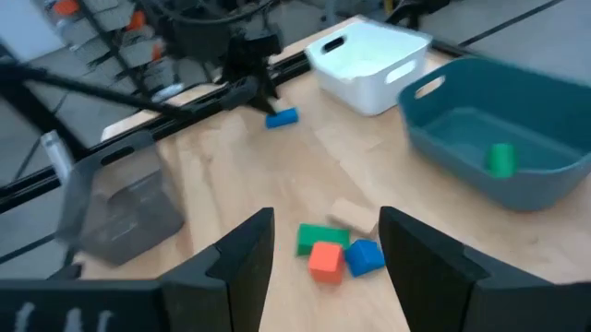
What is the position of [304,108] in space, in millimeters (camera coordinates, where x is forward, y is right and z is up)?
(566, 14, 111)

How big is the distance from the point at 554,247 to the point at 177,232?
439 mm

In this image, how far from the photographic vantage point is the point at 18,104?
0.506m

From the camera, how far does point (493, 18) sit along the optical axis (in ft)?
7.403

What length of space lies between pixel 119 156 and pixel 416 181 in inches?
19.02

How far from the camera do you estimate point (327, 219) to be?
0.373m

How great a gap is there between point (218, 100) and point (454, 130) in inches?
18.04

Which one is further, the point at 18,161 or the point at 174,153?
the point at 18,161

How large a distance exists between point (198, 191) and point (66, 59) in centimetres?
413.6

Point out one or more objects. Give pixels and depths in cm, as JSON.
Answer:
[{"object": "blue block", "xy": [367, 256], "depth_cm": 30.5}, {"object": "red-orange", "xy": [325, 260], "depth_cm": 30.4}]

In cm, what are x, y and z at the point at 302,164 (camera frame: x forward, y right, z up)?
(45.7, 0.8, 0.4)

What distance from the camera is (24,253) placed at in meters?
1.845

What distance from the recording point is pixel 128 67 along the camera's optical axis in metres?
2.426

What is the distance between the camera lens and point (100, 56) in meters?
2.320

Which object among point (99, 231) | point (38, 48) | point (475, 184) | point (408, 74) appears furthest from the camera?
point (38, 48)

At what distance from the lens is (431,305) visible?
71mm

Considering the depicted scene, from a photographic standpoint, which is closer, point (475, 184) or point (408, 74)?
point (475, 184)

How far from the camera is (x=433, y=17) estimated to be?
252.9 centimetres
